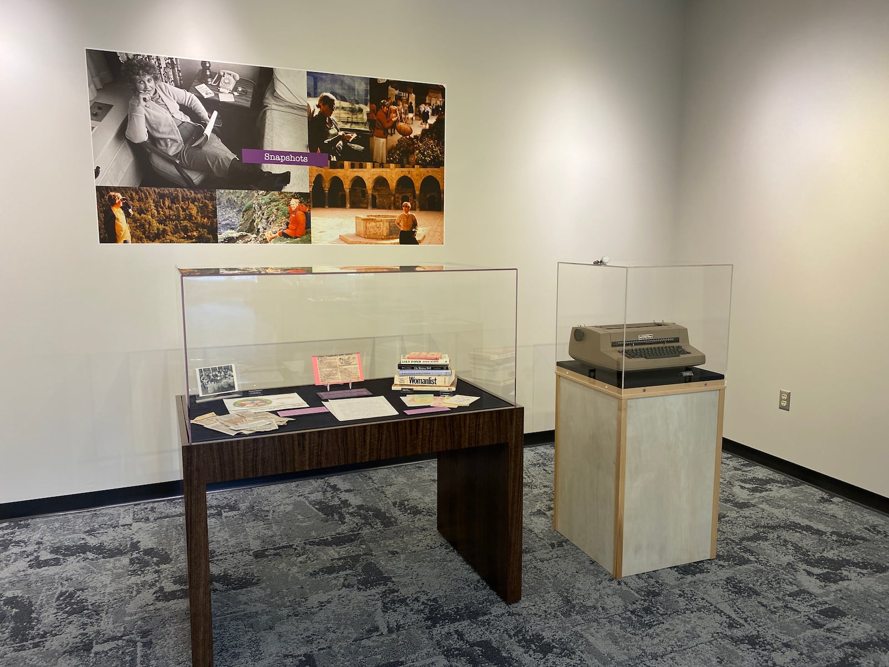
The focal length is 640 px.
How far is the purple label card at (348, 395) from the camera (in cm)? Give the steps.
Edges: (318, 397), (370, 392)
True size: about 20.0 cm
Size in the image = sqrt((370 - 318)^2 + (397 - 392)^2) = 52 px
Distance from the camera = focal length * true size / size in the image = 640 * 20.0 / 52 = 246.2 cm
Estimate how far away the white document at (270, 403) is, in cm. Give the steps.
Edges: (225, 406), (303, 400)
True size: about 28.2 cm
Size in the image = sqrt((303 - 225)^2 + (406 - 400)^2) = 78 px
Distance from the camera = focal length * true size / size in the image = 640 * 28.2 / 78 = 231.4 cm
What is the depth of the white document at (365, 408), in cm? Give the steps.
Edges: (323, 402), (398, 413)
True size: about 27.2 cm
Size in the image = sqrt((398 - 323)^2 + (413 - 402)^2) = 76 px
Distance from the camera = focal length * true size / size in the image = 640 * 27.2 / 76 = 229.1 cm
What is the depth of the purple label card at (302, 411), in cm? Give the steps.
Edges: (278, 415), (326, 408)
True size: about 17.3 cm
Size in the image = sqrt((326 - 278)^2 + (415 - 408)^2) = 49 px
Distance from the camera = focal length * true size / size in the image = 640 * 17.3 / 49 = 226.0 cm
